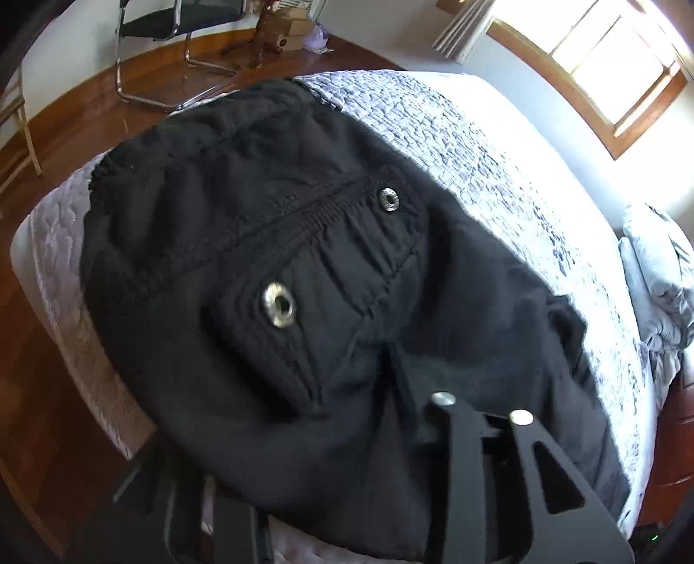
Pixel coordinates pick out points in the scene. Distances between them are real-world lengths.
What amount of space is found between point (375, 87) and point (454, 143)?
15.3 cm

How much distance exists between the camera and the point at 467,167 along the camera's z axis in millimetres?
309

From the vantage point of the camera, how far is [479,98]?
648mm

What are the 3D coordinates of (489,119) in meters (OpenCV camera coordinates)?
(0.382, -0.454, 0.540)

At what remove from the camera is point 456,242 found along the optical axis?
13.6cm

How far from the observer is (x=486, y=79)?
4.177 ft

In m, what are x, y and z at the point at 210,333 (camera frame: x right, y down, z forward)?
(-0.041, 0.014, 0.071)

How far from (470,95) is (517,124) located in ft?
1.027

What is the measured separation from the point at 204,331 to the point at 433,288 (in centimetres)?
10.4

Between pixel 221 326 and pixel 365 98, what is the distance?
351 mm

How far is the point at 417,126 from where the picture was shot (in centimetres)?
31.0

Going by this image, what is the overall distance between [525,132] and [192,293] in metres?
1.193

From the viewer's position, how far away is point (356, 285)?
0.340 ft

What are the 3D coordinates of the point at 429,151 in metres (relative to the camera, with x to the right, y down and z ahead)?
(0.098, -0.166, 0.283)

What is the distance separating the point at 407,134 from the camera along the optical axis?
283 millimetres

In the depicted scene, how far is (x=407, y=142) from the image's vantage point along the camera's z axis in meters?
0.270

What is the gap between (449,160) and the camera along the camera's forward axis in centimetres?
29.4
